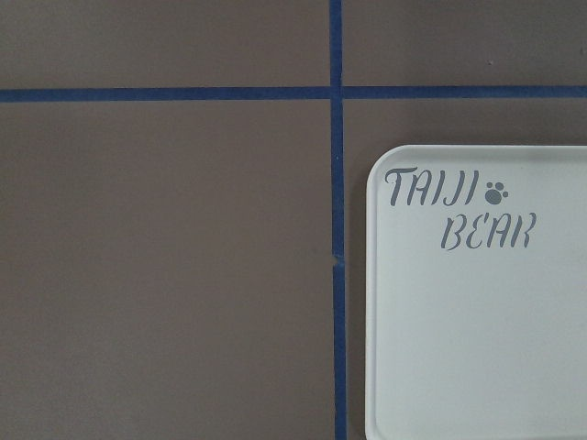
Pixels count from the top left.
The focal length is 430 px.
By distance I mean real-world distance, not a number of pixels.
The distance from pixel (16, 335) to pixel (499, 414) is 16 in.
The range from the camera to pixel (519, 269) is 14 in.
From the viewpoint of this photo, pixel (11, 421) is 14 in away.
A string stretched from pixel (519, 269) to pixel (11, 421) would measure 17 in.
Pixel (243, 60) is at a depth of 13 in.
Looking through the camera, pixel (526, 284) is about 14 in away.
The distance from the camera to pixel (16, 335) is 14 in.
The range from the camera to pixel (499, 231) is 14 in.
